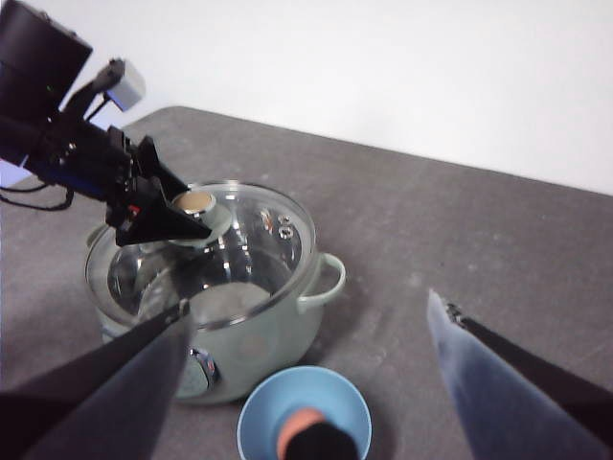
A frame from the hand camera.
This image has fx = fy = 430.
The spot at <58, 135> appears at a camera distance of 33 centimeters.
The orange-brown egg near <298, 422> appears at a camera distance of 41 centimeters.
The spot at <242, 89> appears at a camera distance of 97 centimeters.
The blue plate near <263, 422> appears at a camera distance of 42 centimeters.
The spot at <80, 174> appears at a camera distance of 35 centimeters.
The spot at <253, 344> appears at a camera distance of 40 centimeters.
